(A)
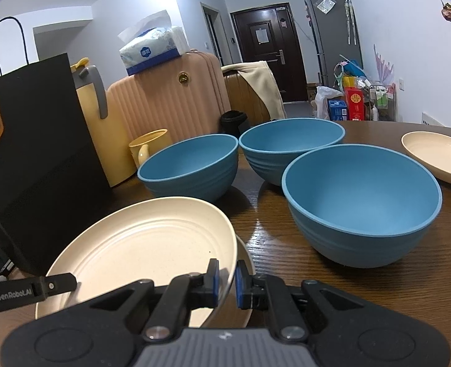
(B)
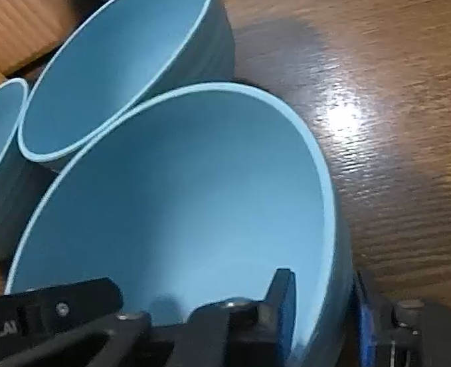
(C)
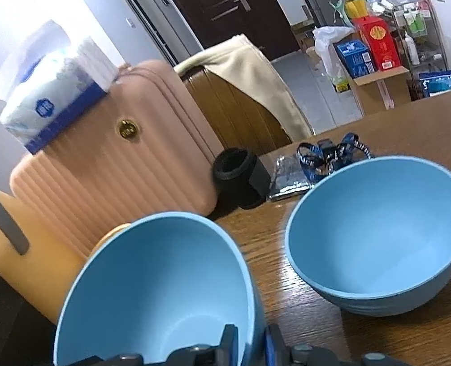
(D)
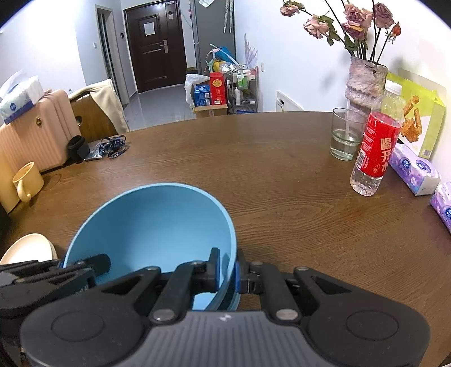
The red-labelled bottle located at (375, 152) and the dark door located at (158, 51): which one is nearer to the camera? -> The red-labelled bottle is the nearer one.
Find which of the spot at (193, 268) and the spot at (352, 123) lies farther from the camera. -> My answer is the spot at (352, 123).
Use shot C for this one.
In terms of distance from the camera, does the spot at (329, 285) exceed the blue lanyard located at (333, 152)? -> no
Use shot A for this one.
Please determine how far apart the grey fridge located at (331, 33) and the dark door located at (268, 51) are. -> Around 2109 millimeters.
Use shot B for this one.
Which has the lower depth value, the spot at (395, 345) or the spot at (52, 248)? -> The spot at (395, 345) is nearer.
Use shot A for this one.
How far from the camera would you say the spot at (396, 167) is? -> About 198 millimeters from the camera.
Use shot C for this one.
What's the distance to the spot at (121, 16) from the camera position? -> The depth is 2746 millimeters.
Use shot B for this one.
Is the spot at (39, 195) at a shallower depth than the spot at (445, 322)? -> no
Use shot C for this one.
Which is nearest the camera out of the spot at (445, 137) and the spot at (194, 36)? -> That would be the spot at (445, 137).
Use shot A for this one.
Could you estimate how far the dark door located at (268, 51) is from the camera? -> It's roughly 4128 millimeters from the lens.
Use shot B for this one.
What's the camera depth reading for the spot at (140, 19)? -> The spot at (140, 19) sits about 334 millimeters away.
